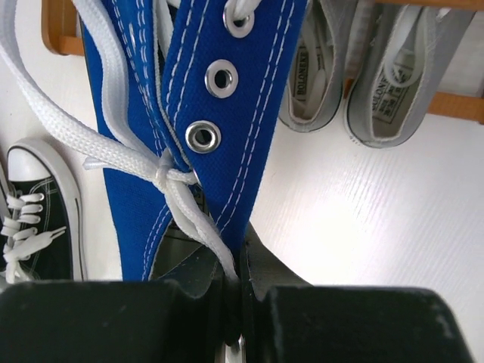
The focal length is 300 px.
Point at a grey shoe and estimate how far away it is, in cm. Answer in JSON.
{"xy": [390, 98], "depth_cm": 25.9}
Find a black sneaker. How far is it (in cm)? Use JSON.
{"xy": [42, 247], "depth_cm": 38.5}
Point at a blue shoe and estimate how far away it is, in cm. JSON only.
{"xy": [190, 119], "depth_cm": 8.7}
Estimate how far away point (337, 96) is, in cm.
24.9
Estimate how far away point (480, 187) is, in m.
0.292
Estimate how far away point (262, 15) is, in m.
0.081
